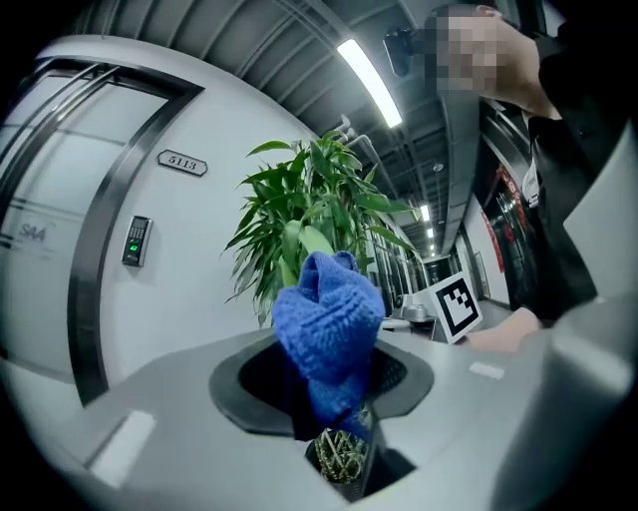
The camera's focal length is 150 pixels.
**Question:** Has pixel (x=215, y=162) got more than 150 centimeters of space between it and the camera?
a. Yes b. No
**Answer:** b

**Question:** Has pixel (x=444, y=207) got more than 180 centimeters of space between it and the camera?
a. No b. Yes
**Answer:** b

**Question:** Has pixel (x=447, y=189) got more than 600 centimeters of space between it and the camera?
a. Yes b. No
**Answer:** b

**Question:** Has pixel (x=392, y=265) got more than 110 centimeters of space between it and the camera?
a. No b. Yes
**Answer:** b

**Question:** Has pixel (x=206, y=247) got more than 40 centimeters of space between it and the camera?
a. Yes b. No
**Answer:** a

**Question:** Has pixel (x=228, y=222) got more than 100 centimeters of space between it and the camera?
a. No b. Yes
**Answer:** a

